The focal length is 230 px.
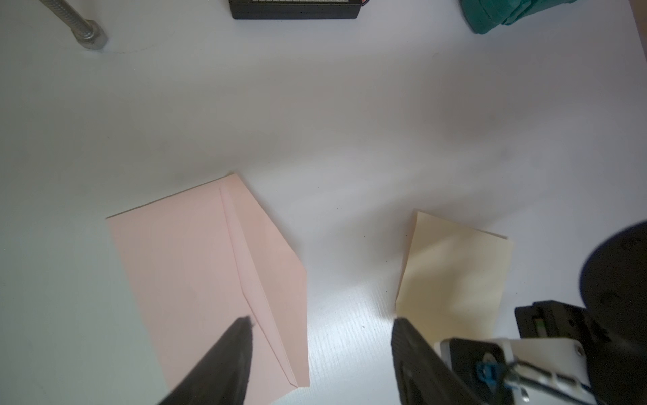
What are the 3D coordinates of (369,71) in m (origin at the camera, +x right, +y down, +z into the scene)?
(0.057, -0.145, 0.269)

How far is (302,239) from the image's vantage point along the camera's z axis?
0.245 m

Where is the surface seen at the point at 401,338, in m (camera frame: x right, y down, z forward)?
(0.030, 0.048, 0.085)

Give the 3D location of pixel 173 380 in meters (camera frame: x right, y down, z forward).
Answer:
(-0.144, 0.162, 0.217)

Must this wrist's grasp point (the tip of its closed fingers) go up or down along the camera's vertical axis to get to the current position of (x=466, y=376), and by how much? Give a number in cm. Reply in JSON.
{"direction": "down", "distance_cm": 5.5}

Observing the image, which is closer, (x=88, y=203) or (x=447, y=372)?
(x=447, y=372)

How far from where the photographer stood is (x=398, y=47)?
277 mm

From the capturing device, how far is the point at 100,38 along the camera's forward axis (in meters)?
0.216

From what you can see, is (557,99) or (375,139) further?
(557,99)

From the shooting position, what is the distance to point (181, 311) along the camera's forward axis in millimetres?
221

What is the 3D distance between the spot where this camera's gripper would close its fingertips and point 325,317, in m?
0.166

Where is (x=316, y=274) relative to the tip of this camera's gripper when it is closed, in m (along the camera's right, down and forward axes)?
(-0.006, 0.024, 0.151)

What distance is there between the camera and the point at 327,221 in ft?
0.825

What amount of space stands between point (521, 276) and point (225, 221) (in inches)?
14.67

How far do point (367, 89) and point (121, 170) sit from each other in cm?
27.0

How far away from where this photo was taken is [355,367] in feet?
0.819

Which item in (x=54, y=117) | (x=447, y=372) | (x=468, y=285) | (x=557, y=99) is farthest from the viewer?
(x=557, y=99)

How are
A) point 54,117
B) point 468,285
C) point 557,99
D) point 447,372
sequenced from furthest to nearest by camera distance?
point 557,99 → point 468,285 → point 54,117 → point 447,372

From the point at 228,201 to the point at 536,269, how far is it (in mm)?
398

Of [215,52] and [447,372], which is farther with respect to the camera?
[215,52]

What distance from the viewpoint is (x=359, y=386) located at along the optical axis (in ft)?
0.818

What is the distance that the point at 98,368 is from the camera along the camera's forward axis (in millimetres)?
206

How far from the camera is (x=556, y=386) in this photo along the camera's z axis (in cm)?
13.6

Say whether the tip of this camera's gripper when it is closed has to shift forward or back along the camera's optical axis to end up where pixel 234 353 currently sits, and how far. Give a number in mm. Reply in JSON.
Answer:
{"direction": "back", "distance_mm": 18}

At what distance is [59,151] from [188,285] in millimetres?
166

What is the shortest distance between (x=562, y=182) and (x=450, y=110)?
0.195 m

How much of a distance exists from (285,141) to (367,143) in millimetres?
95
